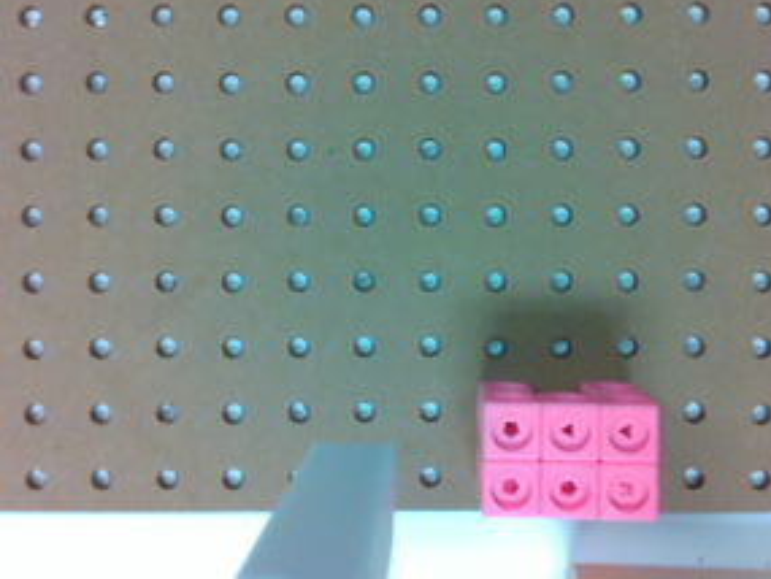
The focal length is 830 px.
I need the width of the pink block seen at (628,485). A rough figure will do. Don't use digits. two centimetres
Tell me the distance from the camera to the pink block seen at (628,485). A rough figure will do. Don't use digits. twenty-seven centimetres
